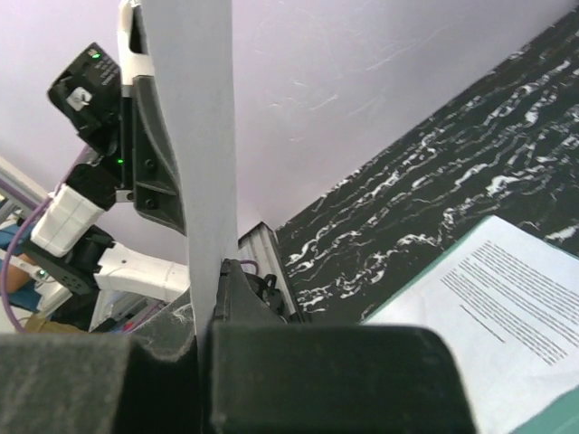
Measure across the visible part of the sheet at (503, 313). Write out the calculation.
Physical size ≈ 20.8 cm
Edge pixels: (451, 251), (569, 391)
Apparent size = √((569 − 451)² + (391 − 251)²) = 183 px
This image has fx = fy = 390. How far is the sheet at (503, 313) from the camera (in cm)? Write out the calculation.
Depth = focal length × physical size / apparent size = 390 × 20.8 / 183 = 44.3 cm
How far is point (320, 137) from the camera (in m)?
0.82
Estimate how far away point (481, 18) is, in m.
0.73
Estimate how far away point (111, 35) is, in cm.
65.9
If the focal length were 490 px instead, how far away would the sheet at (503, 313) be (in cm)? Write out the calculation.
Depth = focal length × physical size / apparent size = 490 × 20.8 / 183 = 55.7 cm
